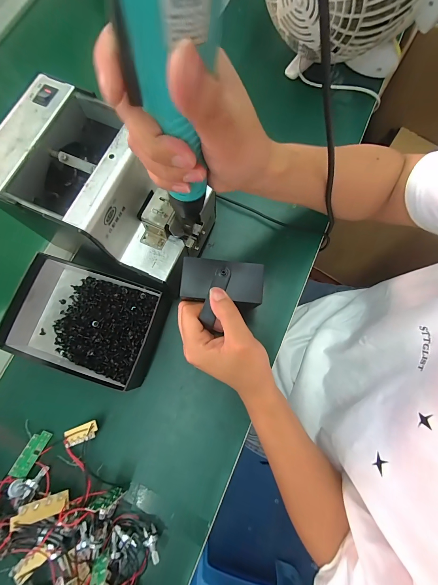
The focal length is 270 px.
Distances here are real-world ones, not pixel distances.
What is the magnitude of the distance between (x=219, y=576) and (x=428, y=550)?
0.88 m

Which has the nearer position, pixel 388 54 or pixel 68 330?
pixel 68 330

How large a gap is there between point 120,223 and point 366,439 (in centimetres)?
33.8

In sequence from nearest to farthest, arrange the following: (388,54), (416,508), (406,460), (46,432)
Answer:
(416,508) < (406,460) < (46,432) < (388,54)

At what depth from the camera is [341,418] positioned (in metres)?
0.34

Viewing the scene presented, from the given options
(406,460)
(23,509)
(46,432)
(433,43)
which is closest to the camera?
(406,460)

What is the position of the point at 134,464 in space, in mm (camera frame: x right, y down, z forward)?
(-95, 194, 304)

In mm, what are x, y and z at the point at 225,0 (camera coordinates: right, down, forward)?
(12, -537, 495)

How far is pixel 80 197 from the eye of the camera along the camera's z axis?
0.22 metres

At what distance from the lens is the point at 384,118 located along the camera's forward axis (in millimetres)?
698

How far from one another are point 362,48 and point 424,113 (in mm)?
473

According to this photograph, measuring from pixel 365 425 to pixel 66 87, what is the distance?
450 mm

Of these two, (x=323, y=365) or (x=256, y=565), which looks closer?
(x=323, y=365)

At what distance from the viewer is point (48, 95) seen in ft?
0.79

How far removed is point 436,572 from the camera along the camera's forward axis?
0.17 m

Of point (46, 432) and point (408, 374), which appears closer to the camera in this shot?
point (408, 374)

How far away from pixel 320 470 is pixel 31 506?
29.9 centimetres

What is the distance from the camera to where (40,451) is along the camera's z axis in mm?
301

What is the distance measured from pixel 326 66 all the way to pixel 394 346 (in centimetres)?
28.1

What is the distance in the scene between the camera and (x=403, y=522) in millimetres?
201

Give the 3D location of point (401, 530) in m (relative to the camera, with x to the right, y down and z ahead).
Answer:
(0.136, 0.177, 0.199)

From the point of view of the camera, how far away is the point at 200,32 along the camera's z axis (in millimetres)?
107

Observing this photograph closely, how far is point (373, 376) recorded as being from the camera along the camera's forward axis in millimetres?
329
